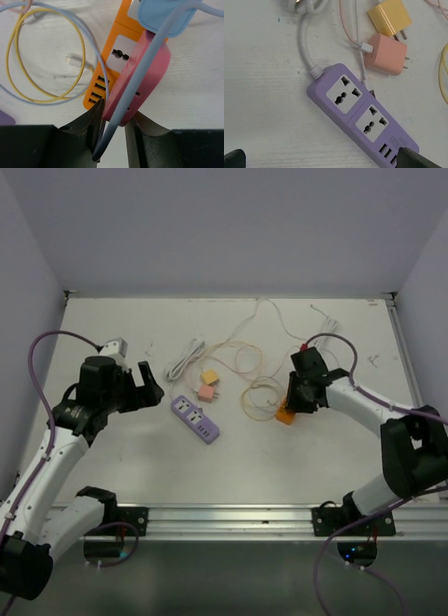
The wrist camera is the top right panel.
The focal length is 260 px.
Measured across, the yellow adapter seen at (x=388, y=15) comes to 2 inches.
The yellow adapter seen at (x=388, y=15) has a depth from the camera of 13 inches.
